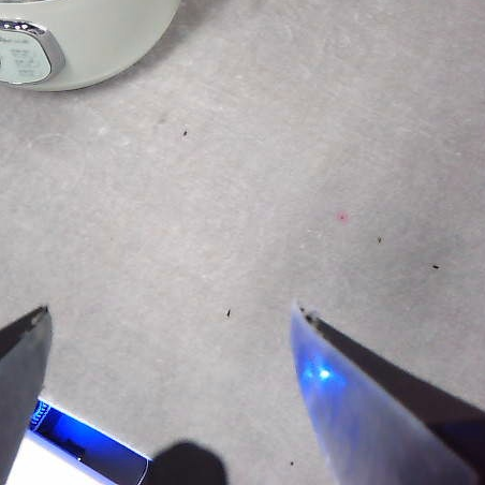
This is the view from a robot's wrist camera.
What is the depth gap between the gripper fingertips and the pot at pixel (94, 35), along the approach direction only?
28.4cm forward.

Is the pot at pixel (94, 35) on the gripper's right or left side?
Pretty sure it's left.

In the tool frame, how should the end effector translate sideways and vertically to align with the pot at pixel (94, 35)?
Go 6.3cm left and 7.3cm up.

